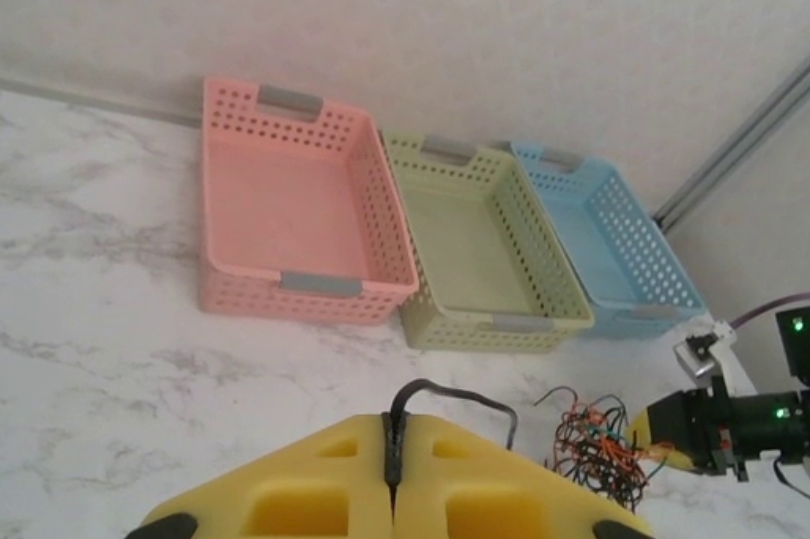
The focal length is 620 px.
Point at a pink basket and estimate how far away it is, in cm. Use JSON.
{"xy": [306, 238], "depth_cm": 70.9}
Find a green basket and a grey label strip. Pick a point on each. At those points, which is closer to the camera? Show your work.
Green basket: pixel (498, 282), depth ≈ 79.8 cm
Grey label strip: pixel (292, 279), depth ≈ 55.8 cm
Comparison: 55.8 < 79.8
Answer: grey label strip
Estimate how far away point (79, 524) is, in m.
0.439
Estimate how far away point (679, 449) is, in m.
0.544
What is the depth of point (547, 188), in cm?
95.6
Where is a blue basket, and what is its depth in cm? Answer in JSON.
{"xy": [635, 282], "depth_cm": 90.3}
